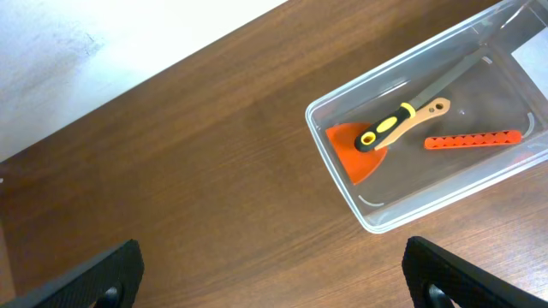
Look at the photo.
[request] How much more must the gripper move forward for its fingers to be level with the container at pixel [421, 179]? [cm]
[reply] 28.9 cm in the pointing direction.
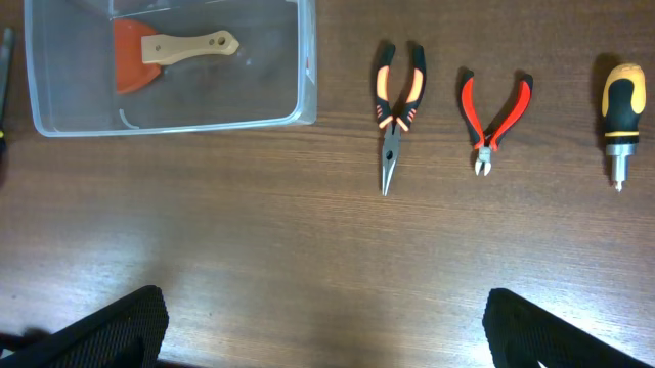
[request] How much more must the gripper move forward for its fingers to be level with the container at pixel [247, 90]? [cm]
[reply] 35.7 cm in the pointing direction.
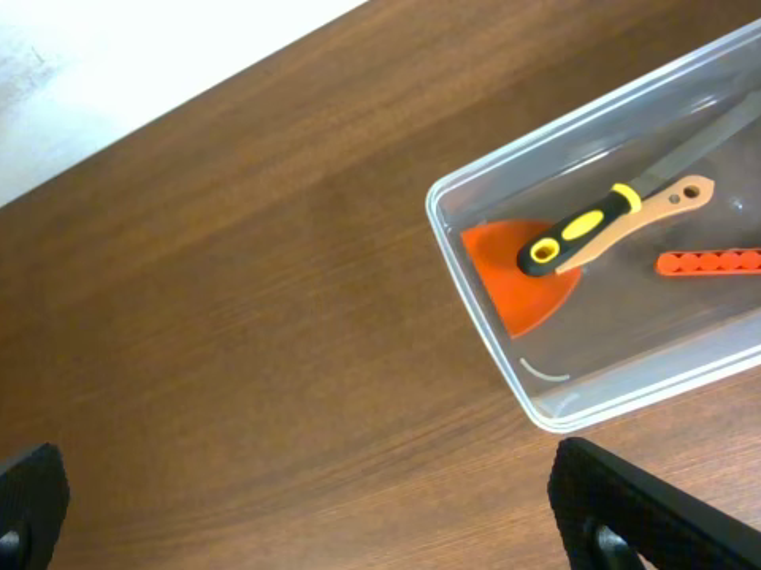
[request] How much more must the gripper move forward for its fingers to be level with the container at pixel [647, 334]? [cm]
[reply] 27.1 cm in the pointing direction.
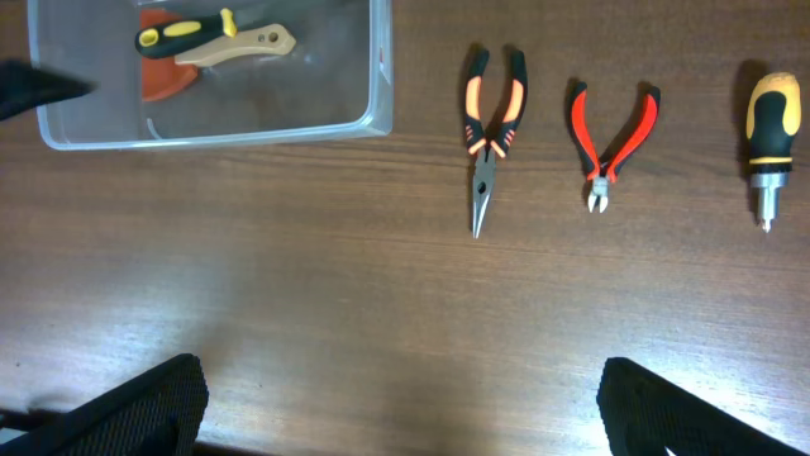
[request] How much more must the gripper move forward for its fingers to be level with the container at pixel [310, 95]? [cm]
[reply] 36.0 cm in the pointing direction.
